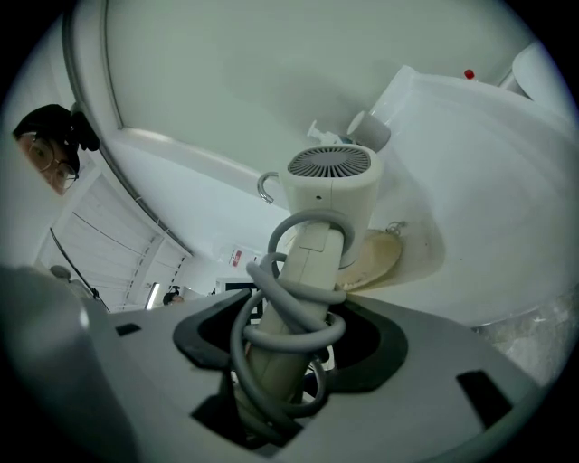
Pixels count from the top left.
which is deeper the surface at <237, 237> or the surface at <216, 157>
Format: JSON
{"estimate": "surface at <237, 237>"}
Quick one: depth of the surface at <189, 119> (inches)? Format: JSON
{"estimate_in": 21}
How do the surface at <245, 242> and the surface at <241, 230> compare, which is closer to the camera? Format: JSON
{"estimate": "surface at <241, 230>"}
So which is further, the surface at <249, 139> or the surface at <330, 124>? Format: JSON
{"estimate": "surface at <249, 139>"}
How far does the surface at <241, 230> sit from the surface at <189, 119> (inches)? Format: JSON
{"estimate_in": 36}
